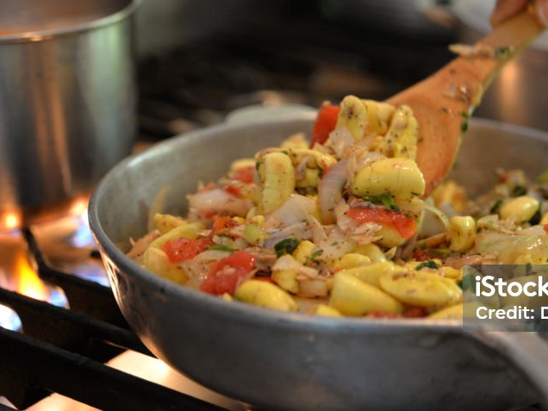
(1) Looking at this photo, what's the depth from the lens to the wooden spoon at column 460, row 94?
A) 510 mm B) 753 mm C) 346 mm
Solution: B
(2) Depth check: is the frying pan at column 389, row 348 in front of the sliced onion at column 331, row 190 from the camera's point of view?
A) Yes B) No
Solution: A
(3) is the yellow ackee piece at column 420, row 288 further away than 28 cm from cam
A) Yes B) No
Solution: A
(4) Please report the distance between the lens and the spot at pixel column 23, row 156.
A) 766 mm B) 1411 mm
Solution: A
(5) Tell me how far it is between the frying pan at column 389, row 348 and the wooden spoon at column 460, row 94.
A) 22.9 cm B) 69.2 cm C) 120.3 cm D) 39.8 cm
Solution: A
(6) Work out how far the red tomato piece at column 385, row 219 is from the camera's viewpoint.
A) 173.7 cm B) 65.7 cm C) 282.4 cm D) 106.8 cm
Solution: B
